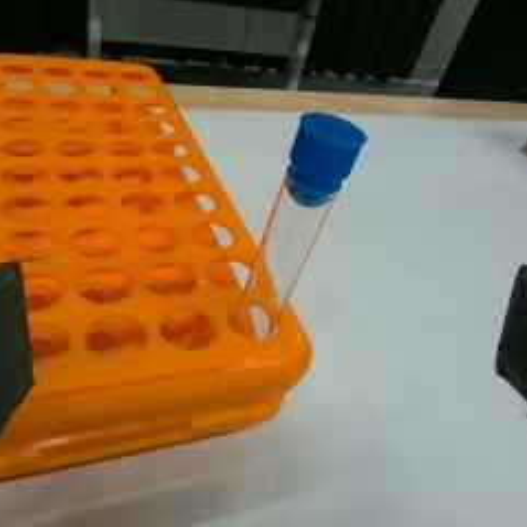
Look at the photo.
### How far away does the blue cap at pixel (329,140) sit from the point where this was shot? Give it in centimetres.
11 centimetres.

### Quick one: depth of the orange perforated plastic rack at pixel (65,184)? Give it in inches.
8 inches.

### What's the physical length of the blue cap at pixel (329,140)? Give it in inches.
1 inch.

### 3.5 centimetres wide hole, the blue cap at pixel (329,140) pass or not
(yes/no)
Yes.

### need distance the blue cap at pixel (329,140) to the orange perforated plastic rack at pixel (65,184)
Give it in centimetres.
13 centimetres.

